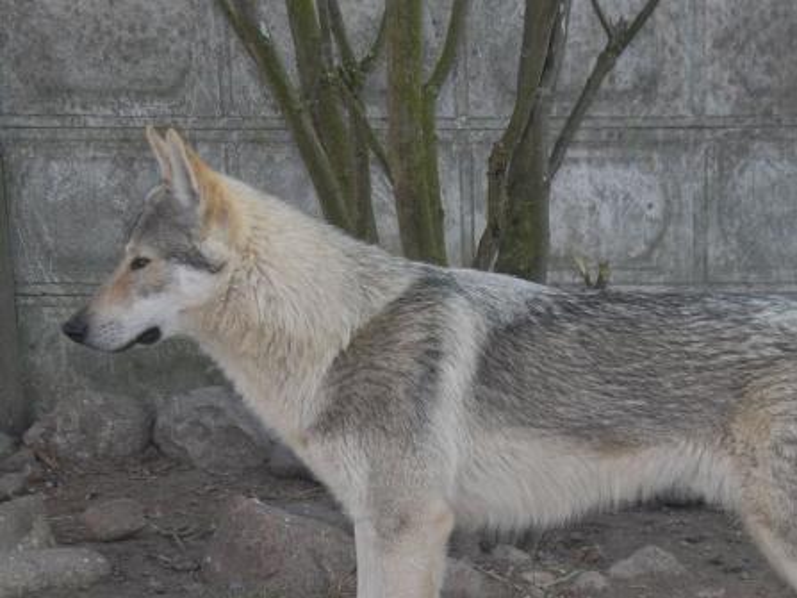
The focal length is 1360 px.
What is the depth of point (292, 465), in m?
7.383
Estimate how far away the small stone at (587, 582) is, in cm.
607.0
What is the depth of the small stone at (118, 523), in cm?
659.8
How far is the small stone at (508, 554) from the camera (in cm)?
635.9
